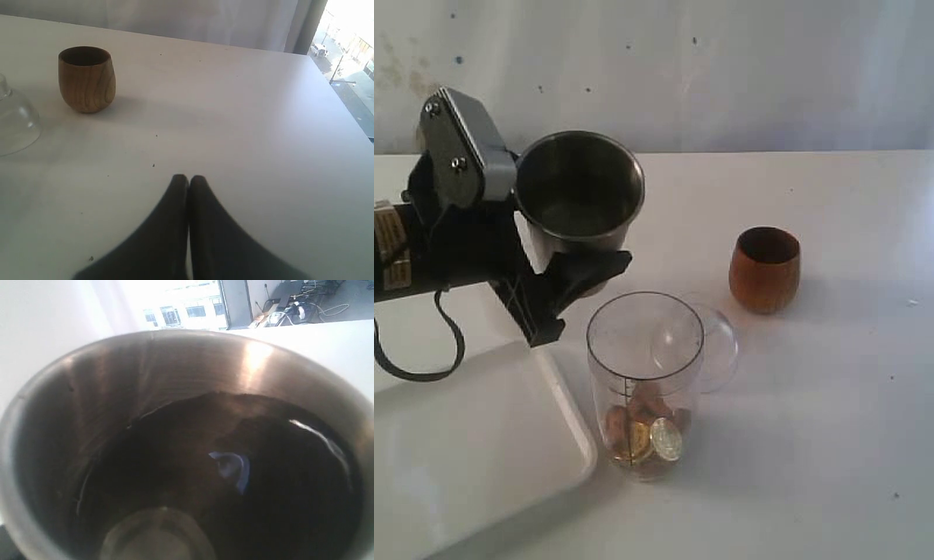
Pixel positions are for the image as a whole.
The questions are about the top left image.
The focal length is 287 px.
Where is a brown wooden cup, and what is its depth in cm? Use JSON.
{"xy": [86, 79], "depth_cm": 37.4}
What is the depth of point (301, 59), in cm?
71.5
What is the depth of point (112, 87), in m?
0.41
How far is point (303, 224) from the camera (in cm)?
31.3
